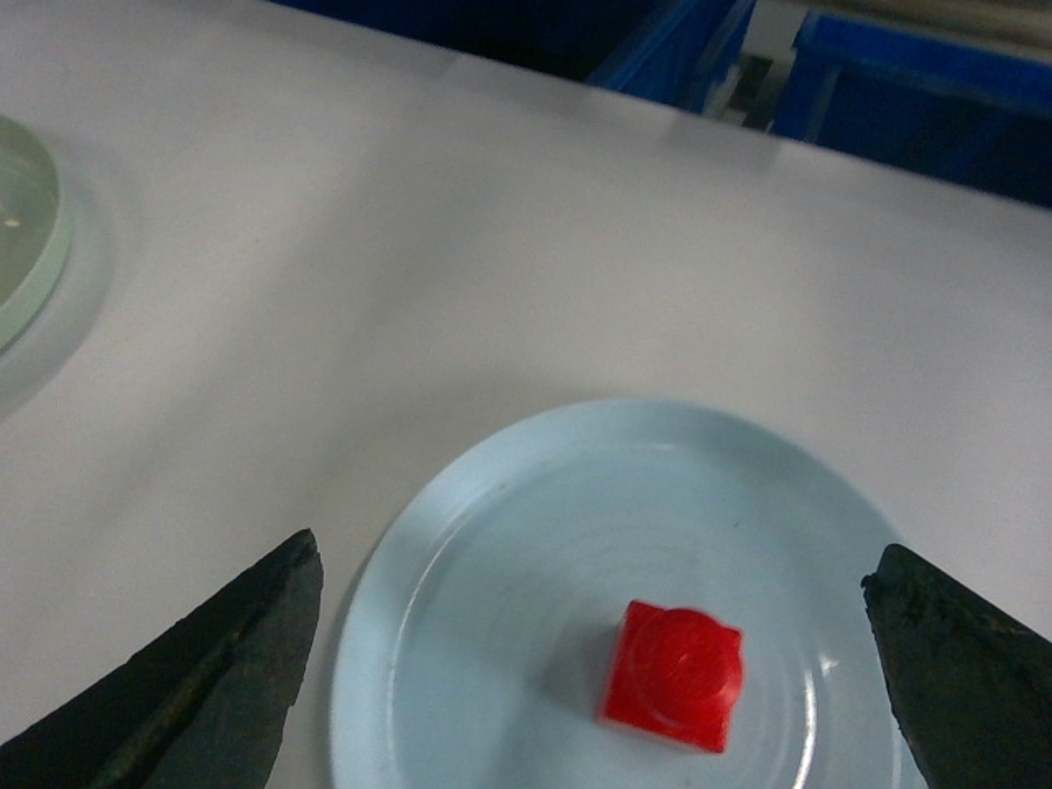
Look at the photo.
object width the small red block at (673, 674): 3.1 centimetres
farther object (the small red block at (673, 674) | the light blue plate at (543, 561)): the light blue plate
